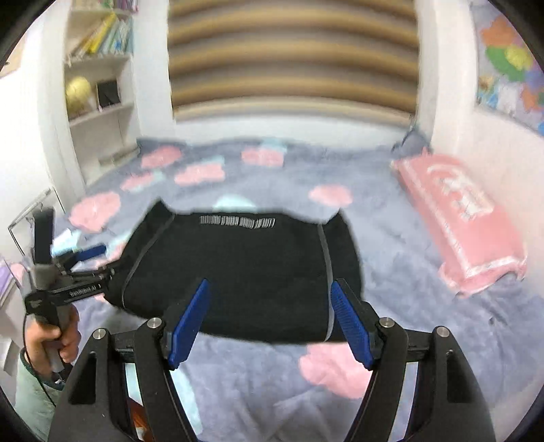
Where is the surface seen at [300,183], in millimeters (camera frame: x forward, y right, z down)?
(793, 118, -163)

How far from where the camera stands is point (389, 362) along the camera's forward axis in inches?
2.01

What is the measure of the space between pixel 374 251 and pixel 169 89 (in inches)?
54.34

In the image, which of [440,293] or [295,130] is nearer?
[440,293]

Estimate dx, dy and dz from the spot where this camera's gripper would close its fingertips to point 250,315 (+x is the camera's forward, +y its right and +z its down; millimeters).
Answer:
(194, -32, 111)

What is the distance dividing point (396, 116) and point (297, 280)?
3.647 ft

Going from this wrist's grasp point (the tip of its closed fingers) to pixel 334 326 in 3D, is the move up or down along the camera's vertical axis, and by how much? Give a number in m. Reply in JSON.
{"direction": "down", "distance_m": 0.128}

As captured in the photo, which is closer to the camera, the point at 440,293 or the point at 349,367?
the point at 349,367

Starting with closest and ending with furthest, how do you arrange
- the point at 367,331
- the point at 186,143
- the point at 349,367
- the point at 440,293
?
the point at 367,331 < the point at 349,367 < the point at 440,293 < the point at 186,143

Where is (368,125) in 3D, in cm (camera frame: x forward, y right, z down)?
(98.8, 55.1, -55.7)

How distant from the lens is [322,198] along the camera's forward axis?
0.70 metres

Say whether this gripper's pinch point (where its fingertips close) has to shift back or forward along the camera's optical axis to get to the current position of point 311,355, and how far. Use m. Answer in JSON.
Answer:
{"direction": "forward", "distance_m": 0.162}

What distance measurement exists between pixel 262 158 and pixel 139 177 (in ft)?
2.05

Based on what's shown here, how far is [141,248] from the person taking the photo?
400mm

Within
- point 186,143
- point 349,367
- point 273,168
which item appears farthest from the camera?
point 186,143

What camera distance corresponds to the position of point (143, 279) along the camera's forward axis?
347 mm

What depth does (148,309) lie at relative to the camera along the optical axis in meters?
0.31

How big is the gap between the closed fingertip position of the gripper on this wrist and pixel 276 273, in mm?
269

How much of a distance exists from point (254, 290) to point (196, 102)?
116.9cm

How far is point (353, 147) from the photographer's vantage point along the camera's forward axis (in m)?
1.08

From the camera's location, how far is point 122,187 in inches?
31.57

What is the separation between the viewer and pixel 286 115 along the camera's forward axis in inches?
41.00

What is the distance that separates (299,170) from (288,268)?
60.2cm

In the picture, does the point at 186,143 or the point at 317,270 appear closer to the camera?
the point at 317,270

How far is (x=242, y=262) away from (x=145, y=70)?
142.9 cm

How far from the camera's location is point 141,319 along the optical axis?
12.30 inches

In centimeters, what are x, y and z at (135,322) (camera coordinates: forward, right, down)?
(30.5, -24.9, 18.1)
